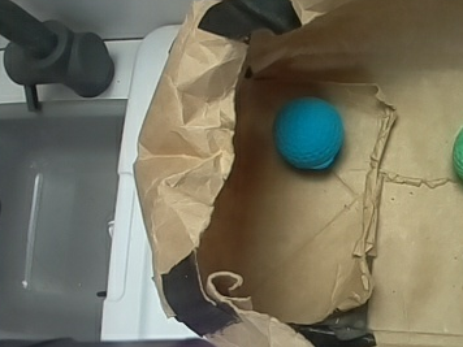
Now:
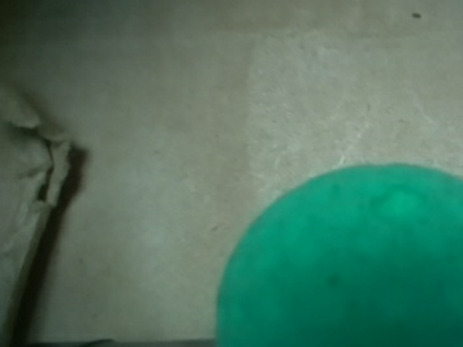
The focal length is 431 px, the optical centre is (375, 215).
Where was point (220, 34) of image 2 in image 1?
[434, 81]
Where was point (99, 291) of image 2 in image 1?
[399, 150]
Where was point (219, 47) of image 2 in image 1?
[433, 85]
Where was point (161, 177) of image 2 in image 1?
[416, 121]
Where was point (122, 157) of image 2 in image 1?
[405, 115]
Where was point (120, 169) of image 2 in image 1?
[405, 118]
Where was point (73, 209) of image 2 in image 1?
[392, 128]
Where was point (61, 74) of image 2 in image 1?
[387, 89]
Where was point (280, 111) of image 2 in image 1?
[450, 105]
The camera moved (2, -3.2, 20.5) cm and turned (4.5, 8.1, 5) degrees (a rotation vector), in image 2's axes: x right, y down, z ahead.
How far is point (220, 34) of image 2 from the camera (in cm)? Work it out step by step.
Match in image 1: (434, 81)
Lens distortion: small
With the camera's turn undone = (434, 81) rotated by (-4.5, -8.1, -5) degrees = (362, 116)
Disparity in x = 362 - 220 = 142 px
Pixels from centre = 362 - 375 = -13 px
Depth = (focal length × move right - pixels from centre × move ahead) / disparity = (431 × 2 - (-13) × 20.5) / 142 = (862 - (-266.5)) / 142 = 1128.5 / 142 = 7.9 cm
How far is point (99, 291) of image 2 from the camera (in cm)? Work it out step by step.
Match in image 1: (399, 150)
Lens distortion: too large to triangulate
Estimated depth ≈ 7.0 cm
